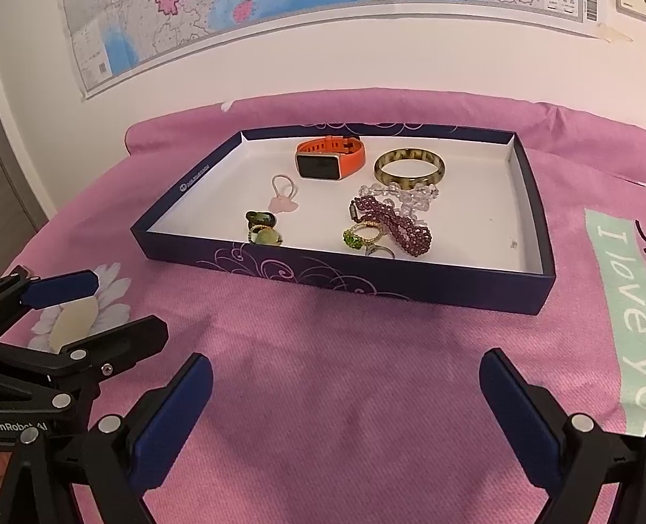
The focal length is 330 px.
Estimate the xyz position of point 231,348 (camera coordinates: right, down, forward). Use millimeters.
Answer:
(-53, 49, 178)

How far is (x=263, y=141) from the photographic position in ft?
1.16

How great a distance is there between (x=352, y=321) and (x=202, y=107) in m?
0.45

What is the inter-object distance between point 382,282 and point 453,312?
0.04 meters

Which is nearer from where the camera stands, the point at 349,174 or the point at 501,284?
the point at 501,284

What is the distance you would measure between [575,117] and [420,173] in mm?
211

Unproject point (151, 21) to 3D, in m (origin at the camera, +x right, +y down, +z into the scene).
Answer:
(-0.292, -0.396, 0.382)

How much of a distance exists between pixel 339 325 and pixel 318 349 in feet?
0.06

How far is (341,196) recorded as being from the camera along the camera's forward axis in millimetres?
266

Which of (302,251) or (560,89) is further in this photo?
(560,89)

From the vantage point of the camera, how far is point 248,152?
35.9 centimetres

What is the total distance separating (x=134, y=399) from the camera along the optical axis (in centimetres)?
16.0

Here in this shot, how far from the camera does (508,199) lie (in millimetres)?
228

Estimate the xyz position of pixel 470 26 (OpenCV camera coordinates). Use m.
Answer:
(0.154, -0.257, 0.261)

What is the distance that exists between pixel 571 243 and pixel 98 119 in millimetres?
881

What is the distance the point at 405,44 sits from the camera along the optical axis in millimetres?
308

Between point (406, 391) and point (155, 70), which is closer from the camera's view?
point (406, 391)

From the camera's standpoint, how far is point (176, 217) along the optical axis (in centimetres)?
27.9

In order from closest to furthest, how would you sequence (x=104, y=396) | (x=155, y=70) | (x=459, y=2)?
(x=104, y=396)
(x=459, y=2)
(x=155, y=70)

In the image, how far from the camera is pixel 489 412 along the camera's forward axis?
123mm

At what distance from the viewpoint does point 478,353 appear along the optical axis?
147 millimetres

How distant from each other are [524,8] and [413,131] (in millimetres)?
201

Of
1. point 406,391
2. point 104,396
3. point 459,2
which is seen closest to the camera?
point 406,391
